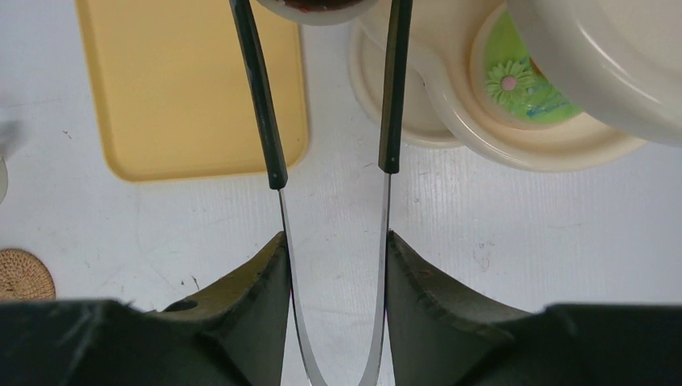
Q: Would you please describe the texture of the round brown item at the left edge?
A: It has a woven-looking, speckled texture.
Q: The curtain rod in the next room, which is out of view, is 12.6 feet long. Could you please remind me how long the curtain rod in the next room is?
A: 12.6 feet
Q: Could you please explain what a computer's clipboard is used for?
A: It temporarily holds copied or cut content so that it can be pasted elsewhere.
Q: How far is the spot at [450, 120] from where the picture was taken?
A: 193 mm
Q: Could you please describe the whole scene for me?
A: The view looks down on a white surface, with a gripper's dark jaws at the bottom and two long, dark-handled metal arms in the middle. A flat rectangular item lies at the upper left, and rounded cream-coloured objects are at the upper right. Part of a round brown item shows at the left edge.
Q: Which sits closer to the camera, the spot at [245, 194] or the spot at [515, 84], in this frame?
A: the spot at [515, 84]
Q: please estimate depth for the spot at [361, 232]
A: 345 mm
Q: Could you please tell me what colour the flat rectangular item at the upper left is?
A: It is a yellow-orange colour.
